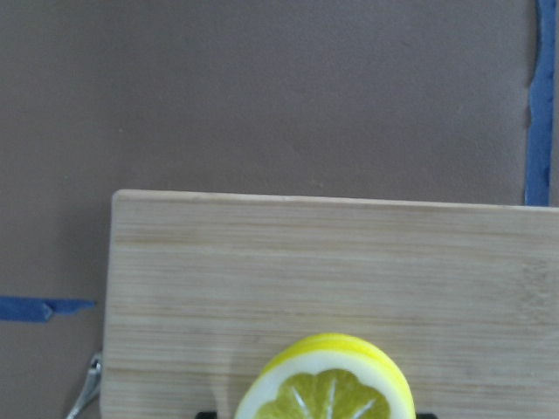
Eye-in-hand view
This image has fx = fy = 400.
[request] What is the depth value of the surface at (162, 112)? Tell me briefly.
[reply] The z-distance from the camera to the surface at (162, 112) is 168 mm.
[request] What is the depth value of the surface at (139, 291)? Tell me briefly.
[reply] The z-distance from the camera to the surface at (139, 291) is 148 mm.
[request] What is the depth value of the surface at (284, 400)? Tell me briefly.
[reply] The z-distance from the camera to the surface at (284, 400) is 117 mm.
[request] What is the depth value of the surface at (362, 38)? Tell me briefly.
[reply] The z-distance from the camera to the surface at (362, 38) is 167 mm.
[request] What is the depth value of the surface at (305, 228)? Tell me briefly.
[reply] The z-distance from the camera to the surface at (305, 228) is 148 mm.
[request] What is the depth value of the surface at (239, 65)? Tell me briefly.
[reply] The z-distance from the camera to the surface at (239, 65) is 168 mm.
